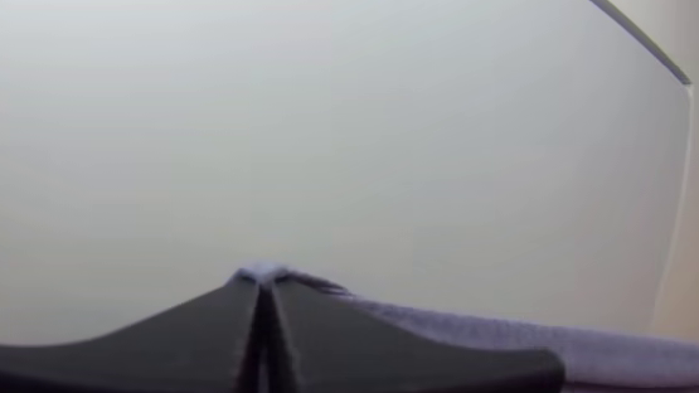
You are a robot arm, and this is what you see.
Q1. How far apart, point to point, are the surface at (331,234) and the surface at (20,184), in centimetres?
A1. 37.5 cm.

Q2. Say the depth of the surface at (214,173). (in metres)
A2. 0.460 m.

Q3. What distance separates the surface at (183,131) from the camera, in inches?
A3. 17.5 in.

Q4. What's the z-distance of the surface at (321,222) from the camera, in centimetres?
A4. 50.1 cm.

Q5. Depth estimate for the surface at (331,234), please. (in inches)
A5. 19.9 in.

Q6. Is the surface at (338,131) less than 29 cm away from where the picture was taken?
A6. No.

